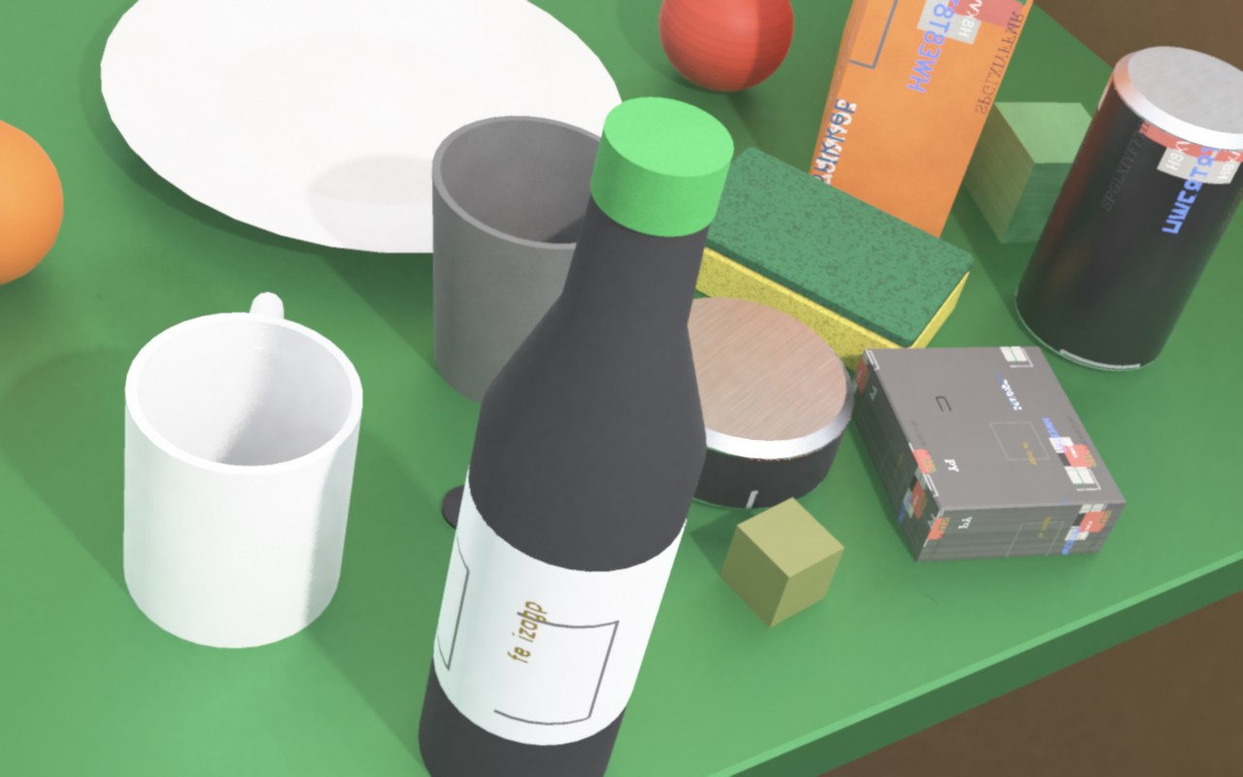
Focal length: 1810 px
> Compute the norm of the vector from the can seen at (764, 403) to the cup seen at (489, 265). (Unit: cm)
About 11.2 centimeters.
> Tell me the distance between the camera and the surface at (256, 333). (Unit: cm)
About 56.7 centimeters.
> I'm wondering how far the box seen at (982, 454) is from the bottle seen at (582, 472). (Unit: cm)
About 25.6 centimeters.
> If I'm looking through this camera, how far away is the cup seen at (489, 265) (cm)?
About 61.6 centimeters.
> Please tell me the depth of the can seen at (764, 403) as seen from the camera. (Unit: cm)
About 64.8 centimeters.
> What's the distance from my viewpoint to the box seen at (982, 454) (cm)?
About 66.0 centimeters.
